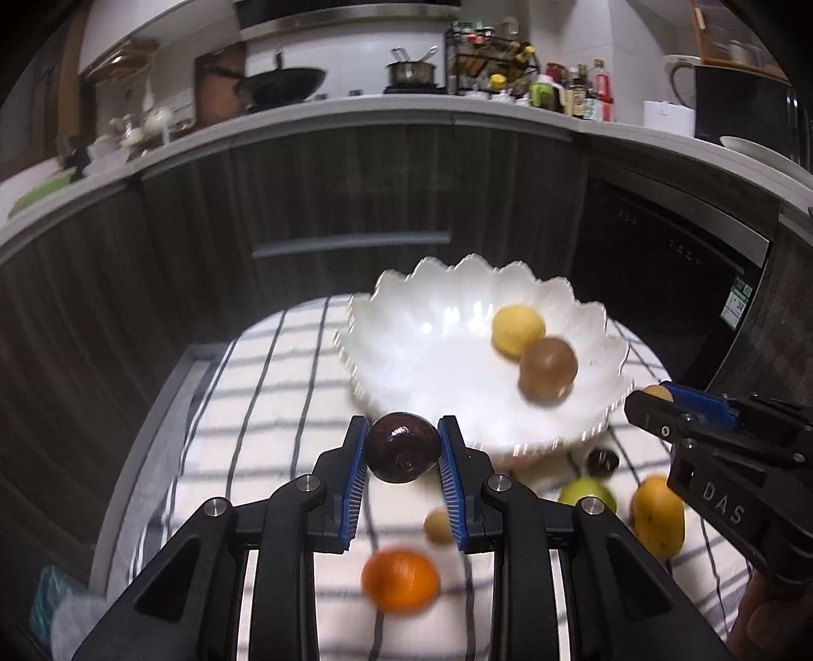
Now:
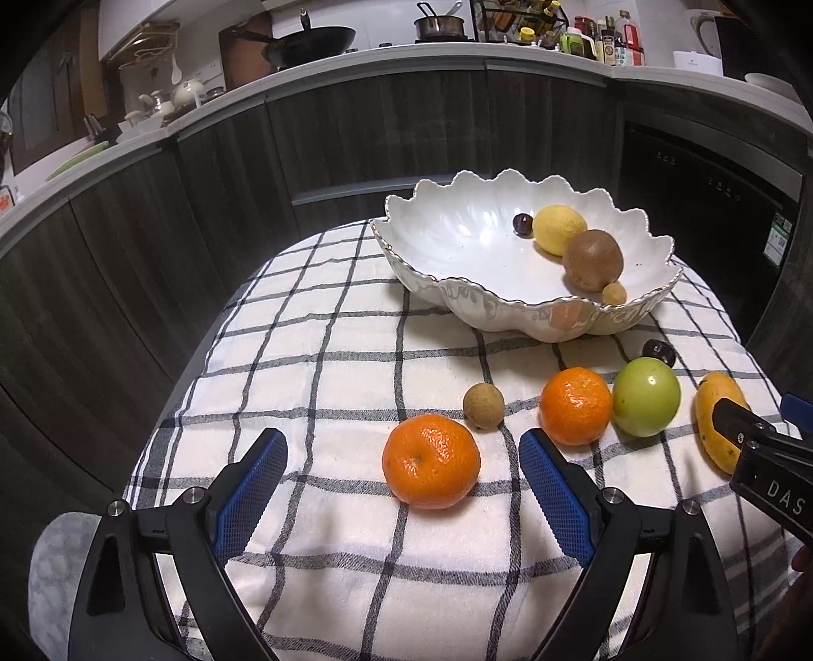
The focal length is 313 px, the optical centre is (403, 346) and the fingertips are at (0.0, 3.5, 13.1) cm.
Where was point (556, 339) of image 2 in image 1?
[510, 467]
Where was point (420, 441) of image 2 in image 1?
[393, 573]
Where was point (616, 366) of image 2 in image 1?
[563, 474]
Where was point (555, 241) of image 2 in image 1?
[513, 344]
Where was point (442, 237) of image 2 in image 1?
[404, 337]
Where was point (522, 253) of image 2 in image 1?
[480, 352]
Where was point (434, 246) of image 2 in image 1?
[395, 348]
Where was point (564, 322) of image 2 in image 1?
[517, 459]
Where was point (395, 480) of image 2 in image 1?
[372, 595]
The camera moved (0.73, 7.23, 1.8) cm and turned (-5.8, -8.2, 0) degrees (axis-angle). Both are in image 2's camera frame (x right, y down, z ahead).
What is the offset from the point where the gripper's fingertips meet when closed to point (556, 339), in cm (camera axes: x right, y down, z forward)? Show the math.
In image 1: (510, 467)
Lens distortion: too large to triangulate
Estimated depth ≈ 19.2 cm
Right of the camera ≈ 10.2 cm
Down from the camera ≈ -0.4 cm
From the fingertips = (right, down, depth) - fingertips = (10.2, -0.4, 19.2) - (0.0, 3.5, 13.1) = (10.2, -3.9, 6.1) cm
Would the fingertips close on that exact spot? no
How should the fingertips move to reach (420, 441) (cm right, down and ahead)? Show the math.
In image 1: (393, 573)
Lens distortion: too large to triangulate
Estimated depth ≈ 13.9 cm
Right of the camera ≈ 0.8 cm
Down from the camera ≈ 4.4 cm
From the fingertips = (right, down, depth) - fingertips = (0.8, 4.4, 13.9) - (0.0, 3.5, 13.1) = (0.8, 0.9, 0.8) cm
Would the fingertips close on that exact spot? maybe
